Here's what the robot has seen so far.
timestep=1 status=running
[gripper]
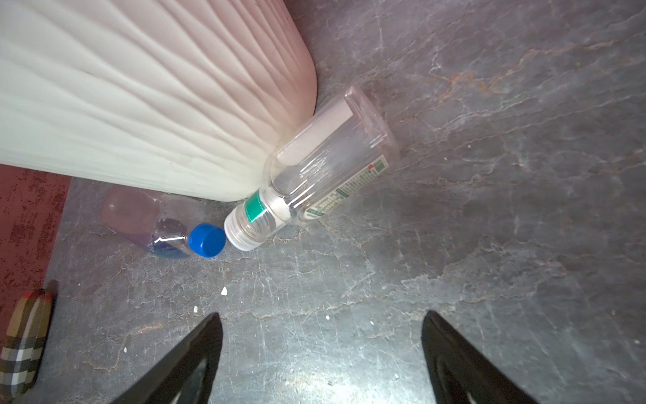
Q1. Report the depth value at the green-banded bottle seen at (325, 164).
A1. approximately 16.5 centimeters

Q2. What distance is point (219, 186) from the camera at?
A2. approximately 21.6 centimeters

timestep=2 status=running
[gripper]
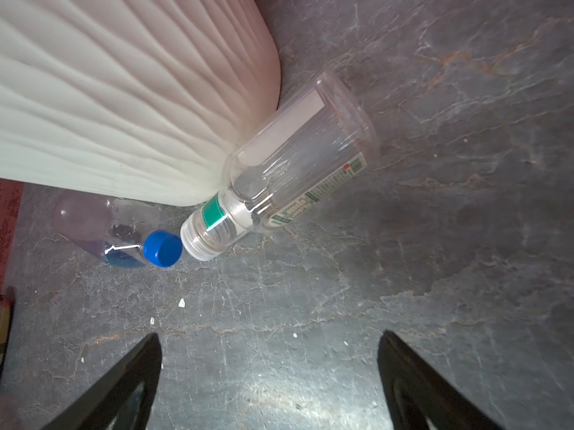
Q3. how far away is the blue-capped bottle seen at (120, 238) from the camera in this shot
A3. approximately 21.2 centimeters

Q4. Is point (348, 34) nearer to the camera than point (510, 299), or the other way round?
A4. point (510, 299)

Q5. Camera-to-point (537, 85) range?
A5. approximately 15.6 centimeters

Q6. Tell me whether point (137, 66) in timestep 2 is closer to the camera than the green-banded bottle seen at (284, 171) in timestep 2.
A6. yes

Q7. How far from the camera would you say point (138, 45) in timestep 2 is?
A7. approximately 10.8 centimeters

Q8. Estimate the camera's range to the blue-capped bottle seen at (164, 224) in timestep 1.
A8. approximately 22.7 centimeters

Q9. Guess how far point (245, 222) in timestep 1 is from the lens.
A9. approximately 19.9 centimeters

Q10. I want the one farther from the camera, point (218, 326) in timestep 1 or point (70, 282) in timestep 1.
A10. point (70, 282) in timestep 1

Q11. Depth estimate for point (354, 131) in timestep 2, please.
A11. approximately 14.2 centimeters

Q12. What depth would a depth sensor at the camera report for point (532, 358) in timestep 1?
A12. approximately 13.7 centimeters

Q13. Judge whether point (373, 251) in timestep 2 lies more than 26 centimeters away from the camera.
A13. no

